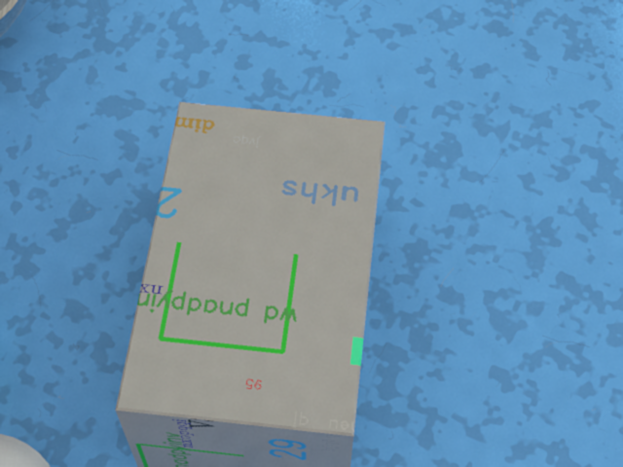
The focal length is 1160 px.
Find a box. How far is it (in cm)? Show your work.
Position in the image: (254, 292)
Edges: (142, 282), (366, 304)
Span in the image = √((366 - 142)² + (304 - 282)²) = 225 px
Real span ≈ 8.0 cm
Depth = focal length · real span / span in the image = 1160 · 8.0 / 225 = 41.2 cm
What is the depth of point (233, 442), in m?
0.41
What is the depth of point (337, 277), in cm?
41.5
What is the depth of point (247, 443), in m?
0.41
